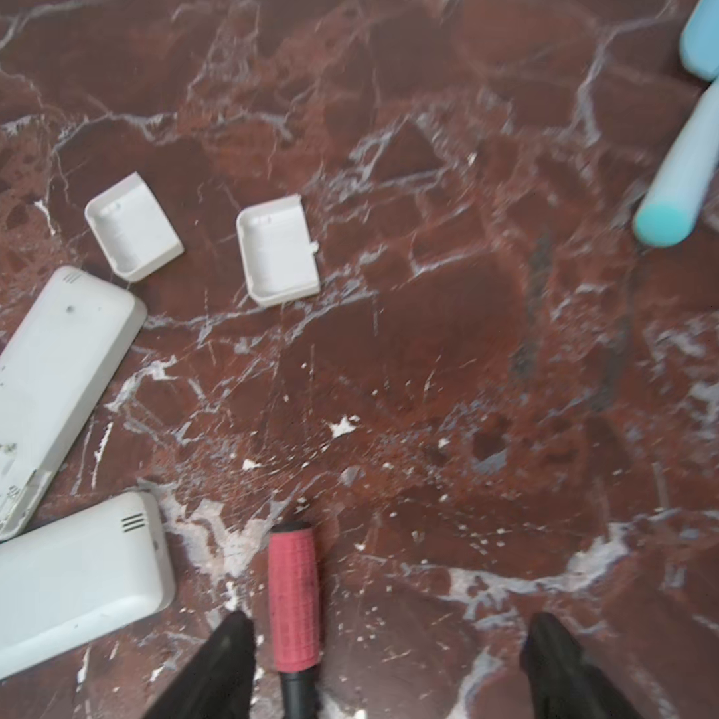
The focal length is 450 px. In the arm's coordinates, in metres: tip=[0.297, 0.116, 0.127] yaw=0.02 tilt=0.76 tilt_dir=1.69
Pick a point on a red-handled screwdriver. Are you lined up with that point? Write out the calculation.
Red-handled screwdriver: at (292, 601)
Where the gripper would land if lowered straight down: (404, 569)
Error right in the picture ≈ -0.048 m
Error up in the picture ≈ -0.010 m
Picture right, in the arm's axes = (cos(yaw), sin(yaw)) = (cos(0.02), sin(0.02)) = (1.000, 0.020)
Picture up, in the arm's axes = (-sin(yaw), cos(yaw)) = (-0.020, 1.000)
Move = error right * picture right + error up * picture up = -0.048 * (1.000, 0.020) + (-0.010) * (-0.020, 1.000) = (-0.048, -0.011) m
New position = tip + move = (0.297, 0.116) + (-0.048, -0.011) = (0.249, 0.105) m
Distance to move = sqrt((-0.048)^2 + (-0.011)^2) = 0.049 m
Lined up (within 0.02 m)? 0.049 >= 0.02, so no
